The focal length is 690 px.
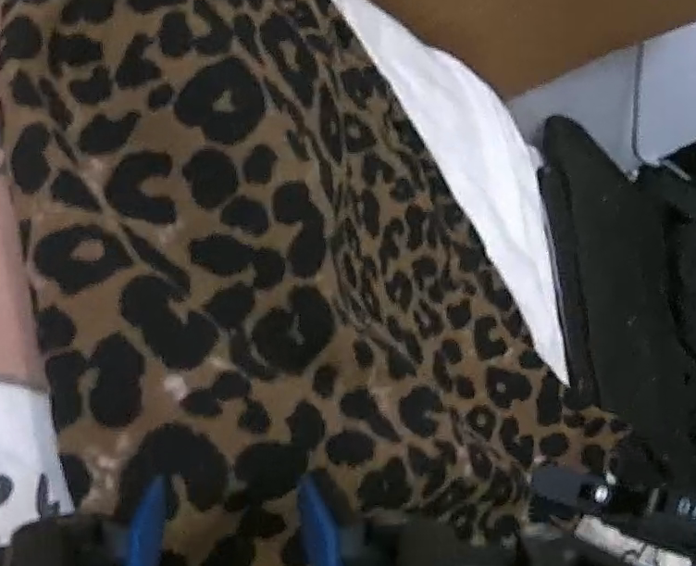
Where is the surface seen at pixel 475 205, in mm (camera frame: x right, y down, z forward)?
(81, -49, 422)

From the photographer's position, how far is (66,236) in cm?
17.4

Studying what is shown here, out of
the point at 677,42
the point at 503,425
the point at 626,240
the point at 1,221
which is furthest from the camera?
the point at 626,240

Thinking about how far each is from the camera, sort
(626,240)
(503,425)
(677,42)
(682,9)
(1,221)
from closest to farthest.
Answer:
(1,221)
(503,425)
(682,9)
(677,42)
(626,240)

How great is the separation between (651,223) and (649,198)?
3.1cm

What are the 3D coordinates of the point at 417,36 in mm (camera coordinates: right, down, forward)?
(56, -182, 481)

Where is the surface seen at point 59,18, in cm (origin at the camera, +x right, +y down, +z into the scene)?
(-9.2, -8.9, 19.7)

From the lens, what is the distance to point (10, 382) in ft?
0.555

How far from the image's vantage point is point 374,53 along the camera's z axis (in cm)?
41.1

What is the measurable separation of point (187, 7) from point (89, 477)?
150 millimetres

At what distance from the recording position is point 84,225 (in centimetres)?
17.8

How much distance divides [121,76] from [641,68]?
1.545ft

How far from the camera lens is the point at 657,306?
0.596 m

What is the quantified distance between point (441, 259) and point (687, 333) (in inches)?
16.03

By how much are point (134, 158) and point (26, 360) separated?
7.0cm

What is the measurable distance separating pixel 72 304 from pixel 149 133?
6.3 centimetres

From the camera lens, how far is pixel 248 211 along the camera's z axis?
207 millimetres

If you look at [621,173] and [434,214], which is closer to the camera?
[434,214]

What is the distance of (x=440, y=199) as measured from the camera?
35.9 cm

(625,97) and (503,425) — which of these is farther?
(625,97)

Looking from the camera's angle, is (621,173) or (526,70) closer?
(526,70)

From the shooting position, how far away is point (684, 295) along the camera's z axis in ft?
2.069

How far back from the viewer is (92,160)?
194 mm
